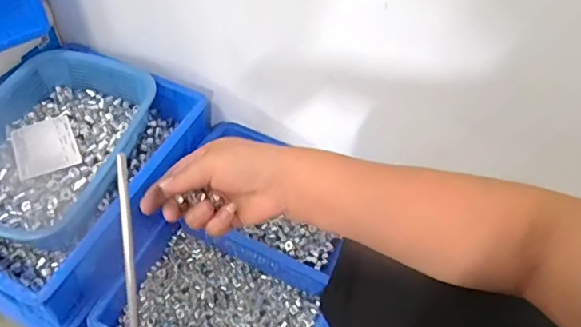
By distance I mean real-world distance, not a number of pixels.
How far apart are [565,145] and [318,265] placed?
1.516 ft

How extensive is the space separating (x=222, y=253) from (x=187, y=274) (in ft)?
0.22

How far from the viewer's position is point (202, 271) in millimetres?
791

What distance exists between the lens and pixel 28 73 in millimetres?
776

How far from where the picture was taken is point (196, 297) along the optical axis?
773 mm

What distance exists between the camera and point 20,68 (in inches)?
30.05

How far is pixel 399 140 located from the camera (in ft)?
2.68

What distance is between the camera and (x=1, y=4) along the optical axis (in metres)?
0.72

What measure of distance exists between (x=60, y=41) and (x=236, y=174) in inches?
25.43

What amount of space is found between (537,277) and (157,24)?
63.2 centimetres

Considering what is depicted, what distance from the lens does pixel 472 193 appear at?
37.3 centimetres

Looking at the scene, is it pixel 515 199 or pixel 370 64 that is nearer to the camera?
pixel 515 199

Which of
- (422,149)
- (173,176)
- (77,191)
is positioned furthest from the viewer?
(422,149)

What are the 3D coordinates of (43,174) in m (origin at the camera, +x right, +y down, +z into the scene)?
(-0.367, 0.017, 0.684)

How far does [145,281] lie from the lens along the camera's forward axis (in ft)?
2.48

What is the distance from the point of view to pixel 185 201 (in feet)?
1.48

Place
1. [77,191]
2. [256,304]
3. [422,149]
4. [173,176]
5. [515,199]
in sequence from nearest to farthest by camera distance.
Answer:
[515,199], [173,176], [77,191], [256,304], [422,149]

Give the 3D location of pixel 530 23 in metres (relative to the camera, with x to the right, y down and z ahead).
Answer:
(0.369, -0.218, 0.766)

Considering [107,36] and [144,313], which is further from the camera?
[107,36]

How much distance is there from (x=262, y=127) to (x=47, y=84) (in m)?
0.39

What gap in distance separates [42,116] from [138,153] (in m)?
0.17

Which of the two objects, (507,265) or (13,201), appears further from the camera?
(13,201)

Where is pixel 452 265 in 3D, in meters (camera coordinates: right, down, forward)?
(0.126, 0.080, 0.397)
